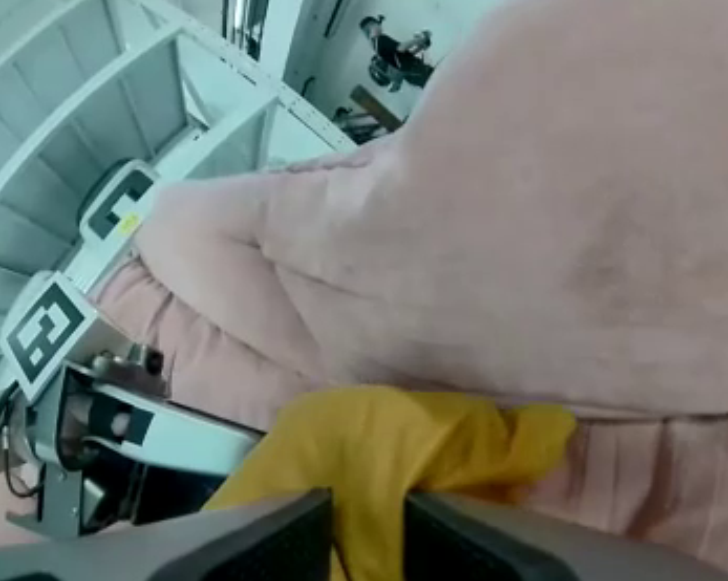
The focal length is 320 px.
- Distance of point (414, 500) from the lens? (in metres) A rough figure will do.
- The depth is 0.09 m.
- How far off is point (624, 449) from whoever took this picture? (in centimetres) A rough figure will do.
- Depth: 10 cm.
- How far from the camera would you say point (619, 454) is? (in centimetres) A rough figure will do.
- The camera is 10 cm from point (619, 454).
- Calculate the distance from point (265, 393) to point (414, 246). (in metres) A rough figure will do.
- Best guess: 0.26 m.
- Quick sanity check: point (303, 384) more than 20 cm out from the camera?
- yes
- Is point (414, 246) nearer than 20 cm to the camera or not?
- yes
